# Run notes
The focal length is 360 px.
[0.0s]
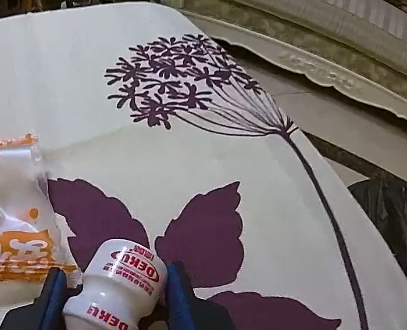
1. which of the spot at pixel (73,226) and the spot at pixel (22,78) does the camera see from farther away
The spot at pixel (22,78) is further.
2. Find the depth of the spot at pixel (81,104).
About 0.196 m.
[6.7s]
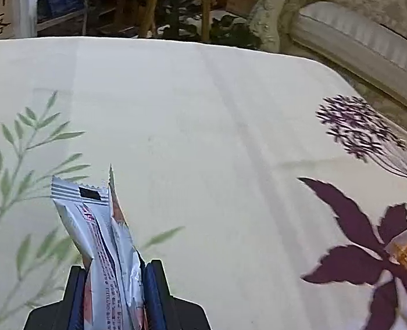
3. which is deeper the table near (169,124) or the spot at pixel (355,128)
Probably the spot at pixel (355,128).
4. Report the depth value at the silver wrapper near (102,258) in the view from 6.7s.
I'd estimate 0.116 m.
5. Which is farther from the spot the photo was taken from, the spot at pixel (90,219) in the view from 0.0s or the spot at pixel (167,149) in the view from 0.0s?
That would be the spot at pixel (167,149) in the view from 0.0s.
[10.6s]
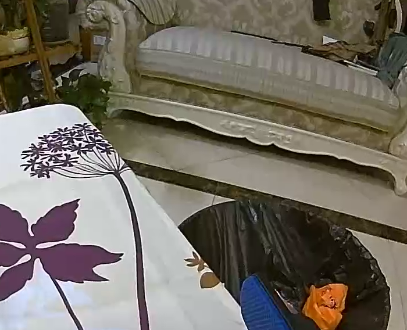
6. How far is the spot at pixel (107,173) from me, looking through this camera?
0.354 m from the camera.
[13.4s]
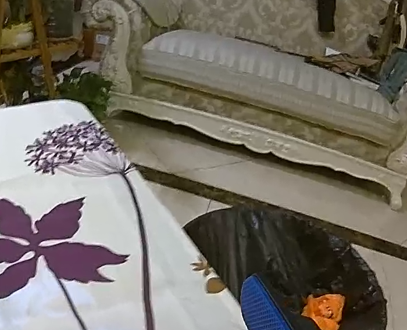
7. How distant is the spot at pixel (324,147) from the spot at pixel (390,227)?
About 0.504 m, straight-line.
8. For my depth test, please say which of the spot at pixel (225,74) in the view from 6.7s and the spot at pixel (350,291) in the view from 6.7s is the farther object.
The spot at pixel (225,74) in the view from 6.7s is farther.
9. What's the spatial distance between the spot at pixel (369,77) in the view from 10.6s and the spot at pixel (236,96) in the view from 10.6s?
About 0.653 m, straight-line.
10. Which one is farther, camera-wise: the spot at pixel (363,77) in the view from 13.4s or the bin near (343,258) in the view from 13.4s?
Probably the spot at pixel (363,77) in the view from 13.4s.
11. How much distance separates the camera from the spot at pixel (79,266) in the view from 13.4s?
0.243 m.
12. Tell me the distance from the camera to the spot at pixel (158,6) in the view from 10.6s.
Somewhere near 1.796 m.
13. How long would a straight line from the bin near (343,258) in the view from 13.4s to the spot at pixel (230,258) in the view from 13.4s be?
approx 0.160 m
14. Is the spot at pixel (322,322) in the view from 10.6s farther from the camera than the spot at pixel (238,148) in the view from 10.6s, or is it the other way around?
I think the spot at pixel (238,148) in the view from 10.6s.
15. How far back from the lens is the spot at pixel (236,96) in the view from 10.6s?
Looks like 1.621 m.
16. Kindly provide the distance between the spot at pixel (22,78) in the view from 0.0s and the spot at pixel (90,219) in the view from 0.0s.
Just about 0.122 m.
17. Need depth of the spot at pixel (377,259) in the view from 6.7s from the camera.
It's about 0.207 m away.
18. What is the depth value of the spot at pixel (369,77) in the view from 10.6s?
Depth: 1.510 m.
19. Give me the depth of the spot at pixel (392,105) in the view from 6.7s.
Maybe 1.423 m.
